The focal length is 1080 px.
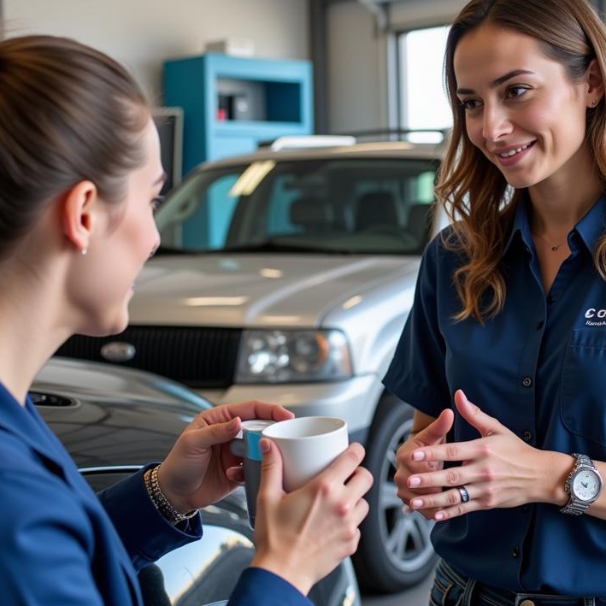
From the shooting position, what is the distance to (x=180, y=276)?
4.51 m

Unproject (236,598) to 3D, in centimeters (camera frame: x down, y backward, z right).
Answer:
(29, -106, -7)

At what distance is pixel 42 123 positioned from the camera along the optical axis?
104 centimetres

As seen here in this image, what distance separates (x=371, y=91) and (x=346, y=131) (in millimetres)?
622

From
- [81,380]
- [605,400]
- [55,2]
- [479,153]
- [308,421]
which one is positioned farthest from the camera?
[55,2]

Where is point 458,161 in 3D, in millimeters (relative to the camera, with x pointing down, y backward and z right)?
(-262, -1993, 289)

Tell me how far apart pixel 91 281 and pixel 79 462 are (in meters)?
0.87

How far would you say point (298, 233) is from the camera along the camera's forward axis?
5023 millimetres

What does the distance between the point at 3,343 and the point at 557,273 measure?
972mm

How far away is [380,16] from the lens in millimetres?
12353

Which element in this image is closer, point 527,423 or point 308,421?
point 308,421

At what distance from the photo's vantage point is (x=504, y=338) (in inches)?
68.5

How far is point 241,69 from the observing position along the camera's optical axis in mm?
11480

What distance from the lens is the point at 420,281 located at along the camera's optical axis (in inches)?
75.7

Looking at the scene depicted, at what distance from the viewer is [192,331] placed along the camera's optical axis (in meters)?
4.08

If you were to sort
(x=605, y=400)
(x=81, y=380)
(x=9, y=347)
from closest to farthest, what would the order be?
(x=9, y=347) → (x=605, y=400) → (x=81, y=380)

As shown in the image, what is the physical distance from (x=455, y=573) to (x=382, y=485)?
2.29 meters

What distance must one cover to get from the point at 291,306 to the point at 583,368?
95.4 inches

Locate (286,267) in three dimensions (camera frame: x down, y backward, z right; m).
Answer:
(-0.15, -4.50, -0.07)

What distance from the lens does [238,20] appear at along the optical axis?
1239 centimetres

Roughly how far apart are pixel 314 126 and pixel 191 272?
8.89 meters

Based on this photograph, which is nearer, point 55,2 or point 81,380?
point 81,380
